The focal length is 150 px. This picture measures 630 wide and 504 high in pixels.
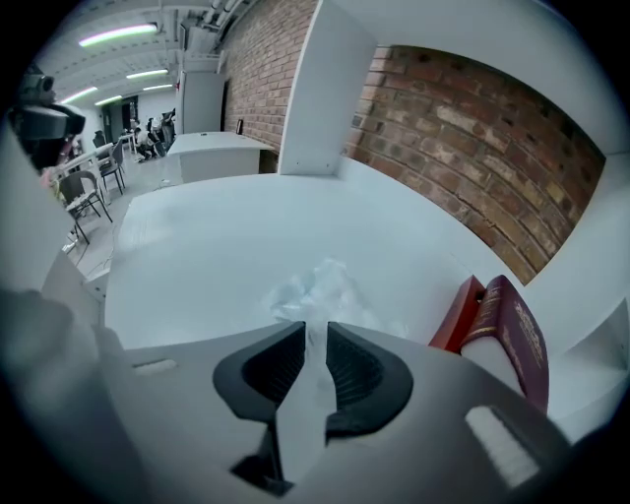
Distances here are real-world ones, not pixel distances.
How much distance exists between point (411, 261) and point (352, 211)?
0.162 metres

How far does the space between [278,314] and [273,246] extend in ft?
0.291

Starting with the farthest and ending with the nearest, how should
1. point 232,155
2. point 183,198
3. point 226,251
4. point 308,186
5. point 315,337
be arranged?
point 232,155 → point 308,186 → point 183,198 → point 226,251 → point 315,337

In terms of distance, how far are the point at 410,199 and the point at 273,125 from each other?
96.1cm

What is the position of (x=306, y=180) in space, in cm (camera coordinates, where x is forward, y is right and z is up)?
(40.0, -3.2, 19.4)

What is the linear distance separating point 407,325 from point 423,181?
16.92 inches

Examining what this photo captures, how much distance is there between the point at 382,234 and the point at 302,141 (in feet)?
1.063

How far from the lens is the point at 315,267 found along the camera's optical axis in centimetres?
17.8

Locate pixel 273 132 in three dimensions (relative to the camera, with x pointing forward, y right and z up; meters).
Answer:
(0.804, -0.292, 0.763)

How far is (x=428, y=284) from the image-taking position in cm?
20.6

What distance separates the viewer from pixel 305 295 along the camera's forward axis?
0.147 m

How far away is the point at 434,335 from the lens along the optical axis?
0.457 feet

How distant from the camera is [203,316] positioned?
0.338 ft

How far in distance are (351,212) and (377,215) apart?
77 millimetres

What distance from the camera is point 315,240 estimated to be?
214 mm

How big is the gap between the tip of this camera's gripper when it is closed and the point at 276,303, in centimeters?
4.1

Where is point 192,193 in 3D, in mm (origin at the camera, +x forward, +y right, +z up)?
(227, -243, 107)

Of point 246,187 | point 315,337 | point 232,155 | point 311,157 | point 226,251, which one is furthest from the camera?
point 232,155

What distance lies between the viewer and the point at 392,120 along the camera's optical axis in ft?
1.177

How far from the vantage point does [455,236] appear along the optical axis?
0.972 feet

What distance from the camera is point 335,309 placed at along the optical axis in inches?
5.64

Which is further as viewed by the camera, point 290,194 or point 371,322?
point 290,194

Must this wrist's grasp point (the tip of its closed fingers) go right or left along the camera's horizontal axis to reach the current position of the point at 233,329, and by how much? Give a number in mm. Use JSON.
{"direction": "left", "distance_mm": 63}

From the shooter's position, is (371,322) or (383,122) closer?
(371,322)

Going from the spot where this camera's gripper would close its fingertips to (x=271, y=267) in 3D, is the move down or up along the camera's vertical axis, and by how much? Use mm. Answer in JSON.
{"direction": "up", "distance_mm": 32}

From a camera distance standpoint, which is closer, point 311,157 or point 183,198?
point 183,198

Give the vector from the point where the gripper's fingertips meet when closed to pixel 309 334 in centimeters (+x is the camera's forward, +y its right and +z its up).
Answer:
(2.3, -0.1, -2.9)
